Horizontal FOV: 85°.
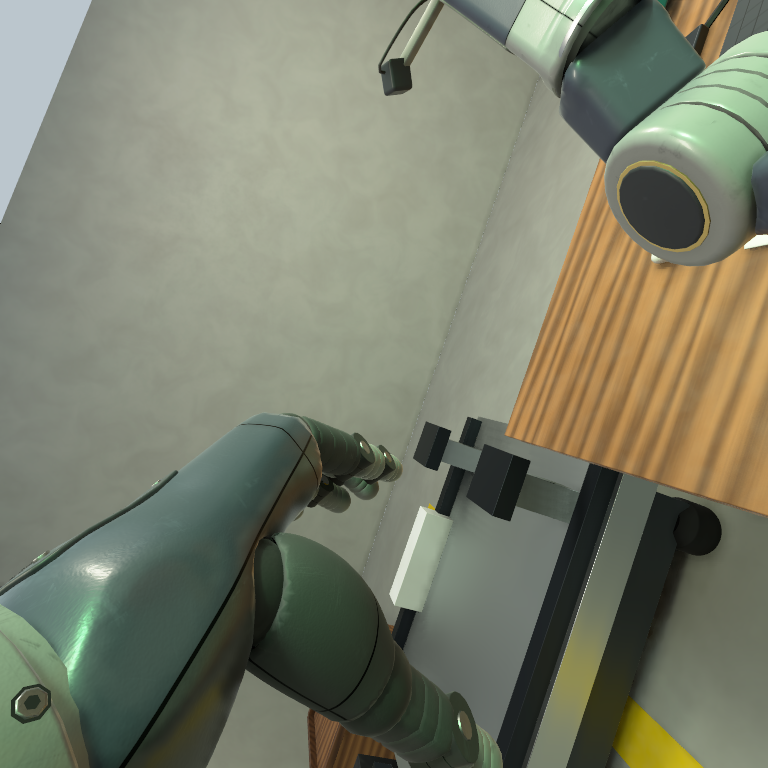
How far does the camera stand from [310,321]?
407.4 cm

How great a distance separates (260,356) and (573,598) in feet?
11.19

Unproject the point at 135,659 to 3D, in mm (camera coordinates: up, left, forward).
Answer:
(-40, 36, 61)

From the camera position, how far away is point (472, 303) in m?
4.01

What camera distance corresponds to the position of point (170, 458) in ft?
12.61

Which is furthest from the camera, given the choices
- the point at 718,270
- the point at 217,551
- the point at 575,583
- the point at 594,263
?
the point at 575,583

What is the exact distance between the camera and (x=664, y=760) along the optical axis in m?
1.21

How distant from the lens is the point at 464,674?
1486mm

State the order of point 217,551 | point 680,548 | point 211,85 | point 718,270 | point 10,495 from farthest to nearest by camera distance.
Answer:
point 211,85 > point 10,495 > point 680,548 > point 718,270 > point 217,551

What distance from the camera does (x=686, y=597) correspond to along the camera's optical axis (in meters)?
1.31

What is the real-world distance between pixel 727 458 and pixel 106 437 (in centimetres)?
432.1

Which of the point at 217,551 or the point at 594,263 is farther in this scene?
the point at 594,263

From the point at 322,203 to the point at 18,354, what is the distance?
2.96 metres

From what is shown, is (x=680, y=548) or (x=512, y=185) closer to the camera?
(x=680, y=548)

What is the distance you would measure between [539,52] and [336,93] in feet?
15.22

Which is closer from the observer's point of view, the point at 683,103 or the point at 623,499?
the point at 683,103

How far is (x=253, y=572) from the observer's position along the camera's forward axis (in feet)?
0.28

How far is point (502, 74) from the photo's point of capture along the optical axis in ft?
14.49

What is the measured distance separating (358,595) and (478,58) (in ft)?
18.20

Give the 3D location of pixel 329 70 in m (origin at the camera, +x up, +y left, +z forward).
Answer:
(3.007, 0.523, 4.036)

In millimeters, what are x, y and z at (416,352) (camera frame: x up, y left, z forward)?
(323, -333, 4314)

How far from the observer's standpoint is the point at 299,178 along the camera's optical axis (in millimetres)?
4008

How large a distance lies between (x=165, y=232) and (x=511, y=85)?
150.41 inches
